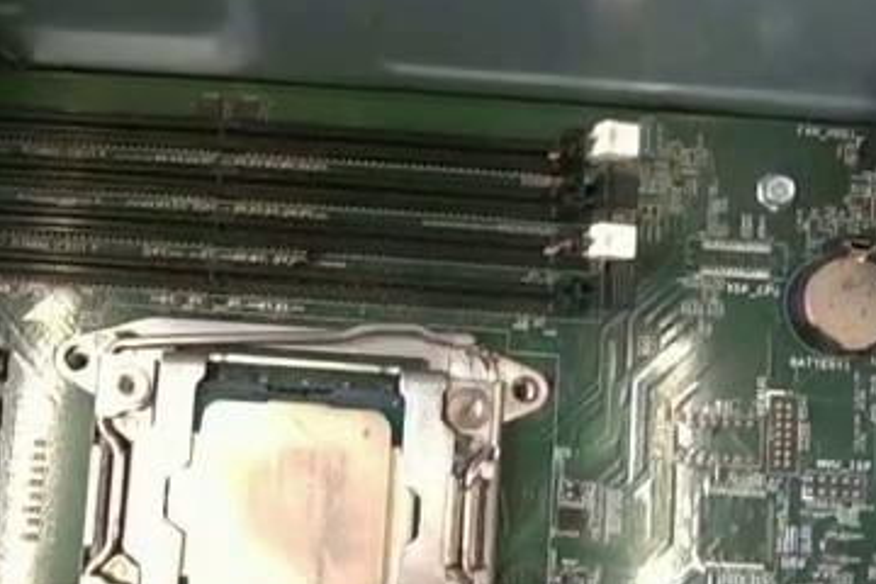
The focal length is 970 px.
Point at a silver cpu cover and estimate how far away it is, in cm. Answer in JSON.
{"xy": [293, 500], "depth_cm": 19.2}
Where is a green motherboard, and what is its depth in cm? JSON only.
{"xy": [740, 568], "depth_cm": 19.9}
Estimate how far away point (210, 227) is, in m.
0.20
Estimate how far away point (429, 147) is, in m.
0.20
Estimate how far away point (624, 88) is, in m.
0.20
